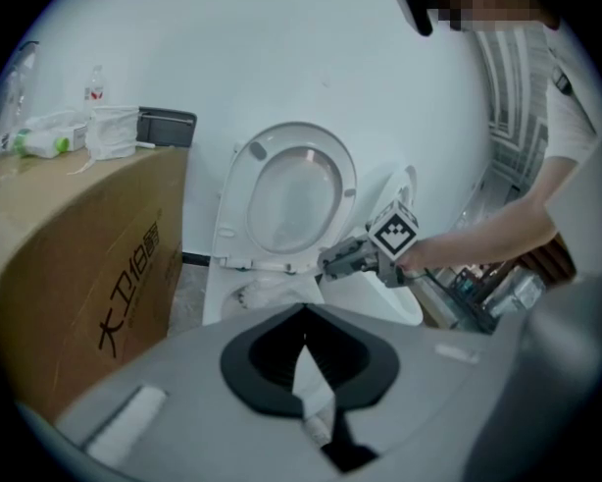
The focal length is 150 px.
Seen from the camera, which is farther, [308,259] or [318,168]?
[308,259]

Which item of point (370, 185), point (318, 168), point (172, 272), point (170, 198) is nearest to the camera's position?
point (318, 168)

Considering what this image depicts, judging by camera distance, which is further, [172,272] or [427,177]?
[427,177]

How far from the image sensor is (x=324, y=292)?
102.5cm

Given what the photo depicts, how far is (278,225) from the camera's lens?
0.400 meters

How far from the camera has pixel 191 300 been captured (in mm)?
624

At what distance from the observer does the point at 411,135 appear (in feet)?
2.149

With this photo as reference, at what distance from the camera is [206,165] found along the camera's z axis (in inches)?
19.06

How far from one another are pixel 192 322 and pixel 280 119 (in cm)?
96.6

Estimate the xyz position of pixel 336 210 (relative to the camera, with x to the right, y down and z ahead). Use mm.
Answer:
(105, -89, 419)

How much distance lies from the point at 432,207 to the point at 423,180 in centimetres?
53.3

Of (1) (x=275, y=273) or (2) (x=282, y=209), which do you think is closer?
(2) (x=282, y=209)

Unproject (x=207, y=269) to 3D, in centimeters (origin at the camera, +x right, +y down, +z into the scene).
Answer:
(-55.2, 17.3, 78.3)

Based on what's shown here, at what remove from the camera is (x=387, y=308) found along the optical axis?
2.064ft

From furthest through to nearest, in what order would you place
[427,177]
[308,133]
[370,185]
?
[427,177], [370,185], [308,133]

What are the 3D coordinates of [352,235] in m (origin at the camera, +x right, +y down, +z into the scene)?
(0.329, -0.036, 0.914)

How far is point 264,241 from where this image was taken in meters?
0.409

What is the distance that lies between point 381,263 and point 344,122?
64.1 cm

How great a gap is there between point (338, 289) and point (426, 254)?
726 millimetres

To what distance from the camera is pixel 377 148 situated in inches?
25.90

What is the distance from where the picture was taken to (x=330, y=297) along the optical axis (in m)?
0.962

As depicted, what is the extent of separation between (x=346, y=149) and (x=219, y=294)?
0.497 metres

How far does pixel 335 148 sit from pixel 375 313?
766mm
